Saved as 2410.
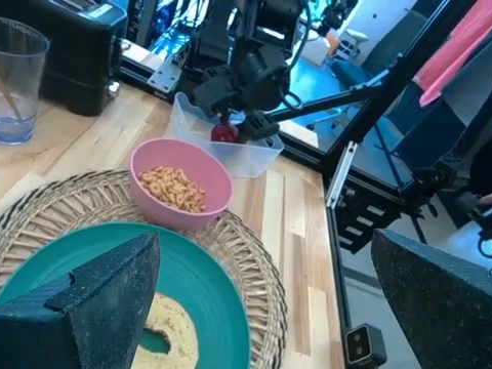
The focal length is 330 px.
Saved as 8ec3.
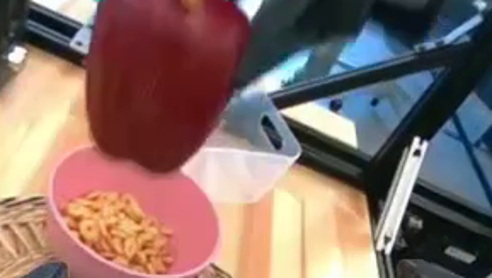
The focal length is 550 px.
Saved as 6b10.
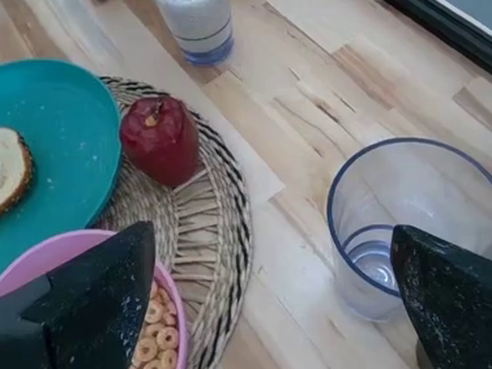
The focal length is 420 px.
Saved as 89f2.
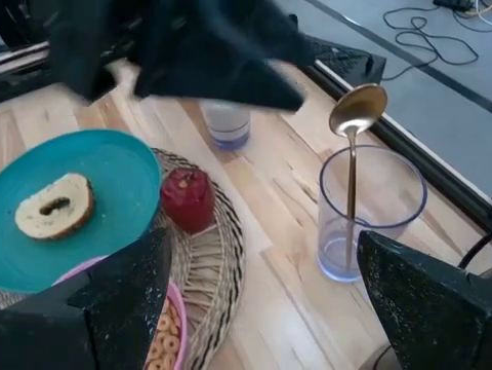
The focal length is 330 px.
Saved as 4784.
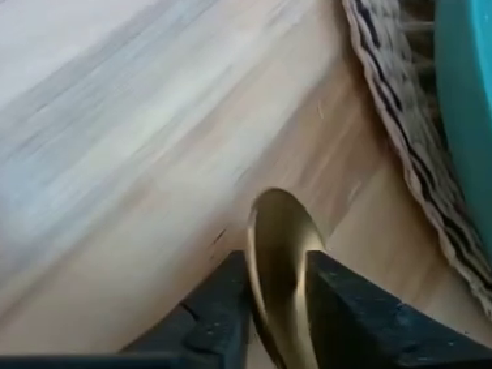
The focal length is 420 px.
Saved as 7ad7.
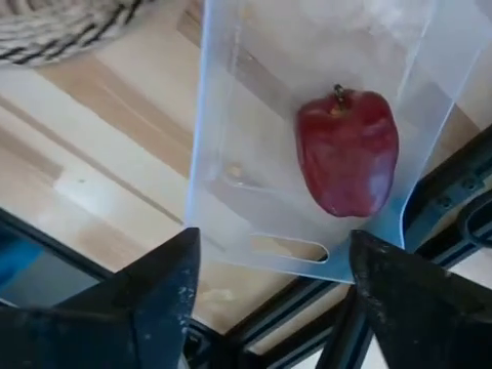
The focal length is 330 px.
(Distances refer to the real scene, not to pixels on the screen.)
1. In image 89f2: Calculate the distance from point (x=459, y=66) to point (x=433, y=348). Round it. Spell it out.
Two hundred thirty centimetres
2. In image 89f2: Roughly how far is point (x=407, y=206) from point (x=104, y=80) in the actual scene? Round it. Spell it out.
Twenty-six centimetres
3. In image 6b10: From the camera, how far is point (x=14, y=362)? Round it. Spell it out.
Five centimetres
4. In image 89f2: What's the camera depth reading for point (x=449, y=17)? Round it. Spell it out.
Two hundred twenty-four centimetres
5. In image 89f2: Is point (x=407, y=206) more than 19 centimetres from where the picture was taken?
Yes
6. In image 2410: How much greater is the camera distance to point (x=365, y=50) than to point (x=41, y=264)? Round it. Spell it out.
Three hundred twenty-six centimetres
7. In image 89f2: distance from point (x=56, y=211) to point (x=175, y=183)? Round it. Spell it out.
Eighteen centimetres
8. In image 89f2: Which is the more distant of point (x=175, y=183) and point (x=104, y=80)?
Point (x=175, y=183)
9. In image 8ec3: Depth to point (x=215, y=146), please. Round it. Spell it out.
Sixty-eight centimetres
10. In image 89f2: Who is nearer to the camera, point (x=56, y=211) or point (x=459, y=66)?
Point (x=56, y=211)
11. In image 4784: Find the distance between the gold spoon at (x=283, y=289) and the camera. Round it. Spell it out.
Ten centimetres
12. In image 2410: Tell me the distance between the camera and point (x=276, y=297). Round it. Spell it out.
Forty-eight centimetres
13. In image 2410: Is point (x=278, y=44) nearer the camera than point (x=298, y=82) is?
Yes
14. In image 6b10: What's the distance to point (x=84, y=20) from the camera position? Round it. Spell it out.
Fifty-three centimetres
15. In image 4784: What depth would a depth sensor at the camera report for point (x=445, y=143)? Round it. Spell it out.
Fourteen centimetres
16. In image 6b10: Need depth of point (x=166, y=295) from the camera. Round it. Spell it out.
Thirty-one centimetres
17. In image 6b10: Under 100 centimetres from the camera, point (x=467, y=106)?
Yes
